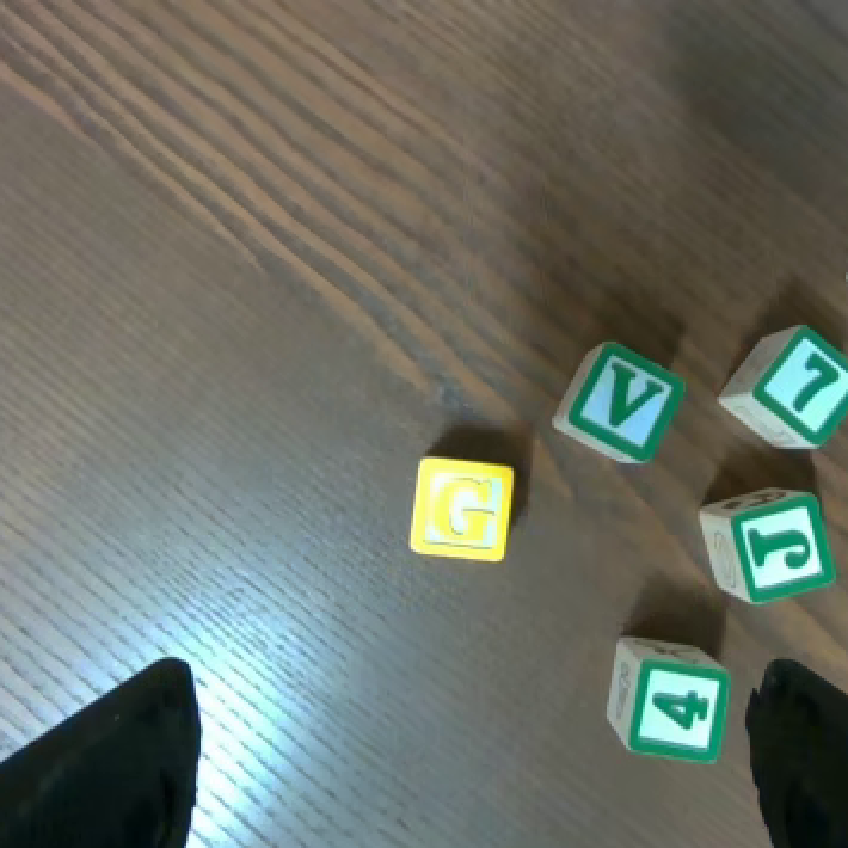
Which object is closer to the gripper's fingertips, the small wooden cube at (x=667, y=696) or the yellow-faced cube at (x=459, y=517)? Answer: the yellow-faced cube
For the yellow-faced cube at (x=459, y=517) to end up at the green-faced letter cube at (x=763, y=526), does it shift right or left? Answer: right
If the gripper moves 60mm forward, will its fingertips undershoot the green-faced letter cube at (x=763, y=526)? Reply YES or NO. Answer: YES
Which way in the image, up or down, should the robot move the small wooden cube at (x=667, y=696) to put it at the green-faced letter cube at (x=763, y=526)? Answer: up
